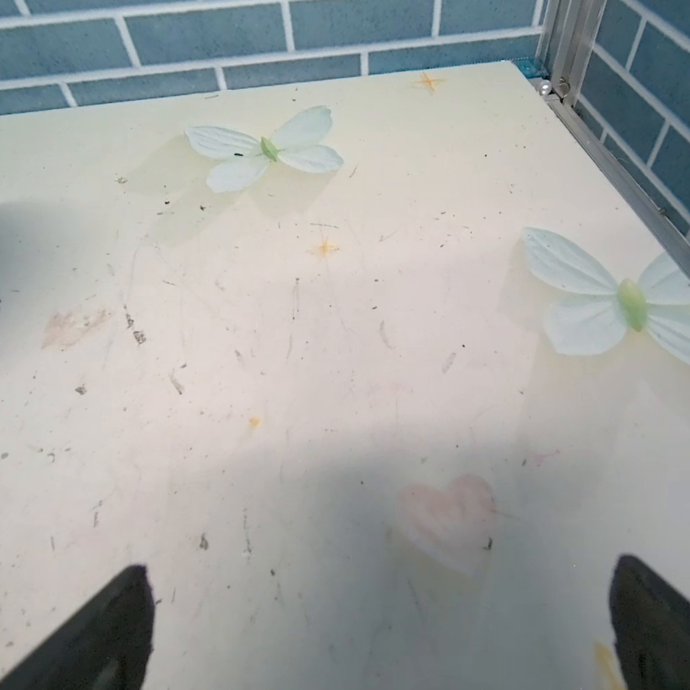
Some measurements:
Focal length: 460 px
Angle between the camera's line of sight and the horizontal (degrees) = 53
